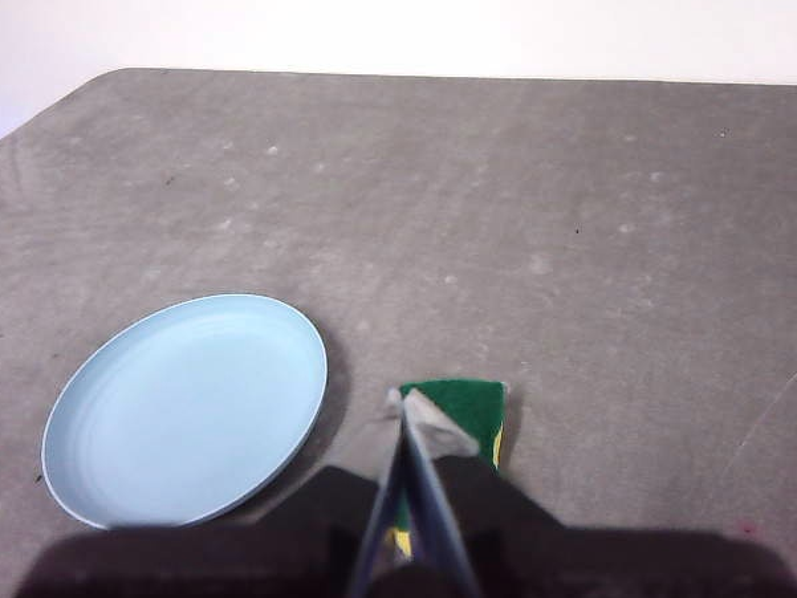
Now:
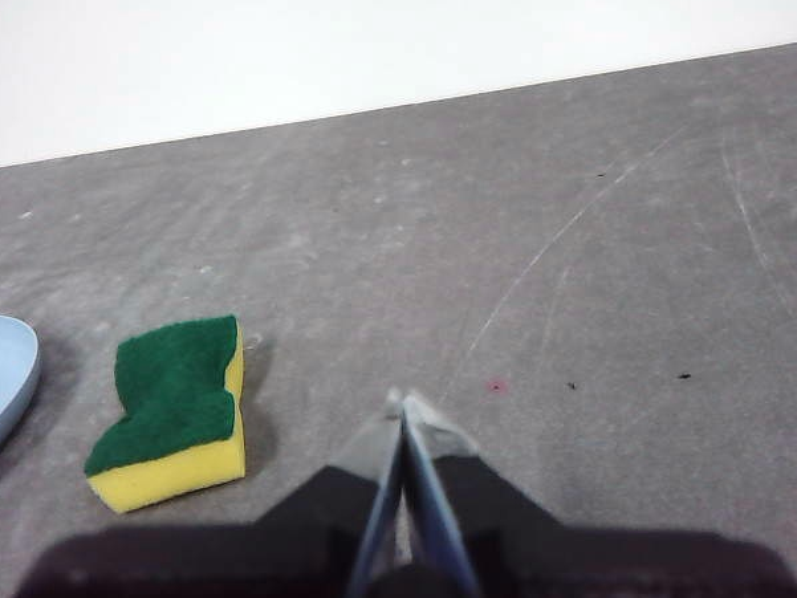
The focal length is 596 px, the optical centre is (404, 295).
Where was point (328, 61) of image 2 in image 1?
[583, 23]
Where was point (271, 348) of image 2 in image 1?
[520, 403]
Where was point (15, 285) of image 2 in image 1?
[277, 246]
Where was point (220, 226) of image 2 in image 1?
[460, 221]
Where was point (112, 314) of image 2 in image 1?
[370, 312]
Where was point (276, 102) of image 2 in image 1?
[514, 56]
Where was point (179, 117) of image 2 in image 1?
[412, 54]
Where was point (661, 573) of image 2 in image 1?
on the gripper
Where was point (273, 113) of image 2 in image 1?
[508, 66]
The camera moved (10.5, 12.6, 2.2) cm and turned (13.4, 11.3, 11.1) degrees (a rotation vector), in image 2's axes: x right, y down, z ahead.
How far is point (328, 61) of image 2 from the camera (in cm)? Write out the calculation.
In image 1: (583, 23)
Lens distortion: small
Without the rotation = (583, 23) rotated by (-13.4, -11.3, -11.1) degrees = (416, 168)
Shift in y = 168 - 61 = 107 px
Pixels from centre = 168 - 295 = -127 px
Depth = (focal length · move down - pixels from centre · move ahead) / shift = (596 · 12.6 - (-127) · 2.2) / 107 = (7509.6 - (-279.4)) / 107 = 7789 / 107 = 72.8 cm
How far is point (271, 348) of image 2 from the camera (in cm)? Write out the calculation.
In image 1: (520, 403)
Lens distortion: small
Without the rotation = (520, 403) rotated by (-13.4, -11.3, -11.1) degrees = (438, 537)
Shift in y = 537 - 348 = 189 px
Pixels from centre = 537 - 295 = 242 px
Depth = (focal length · move down - pixels from centre · move ahead) / shift = (596 · 12.6 - 242 · 2.2) / 189 = (7509.6 - 532.4) / 189 = 6977.2 / 189 = 36.9 cm
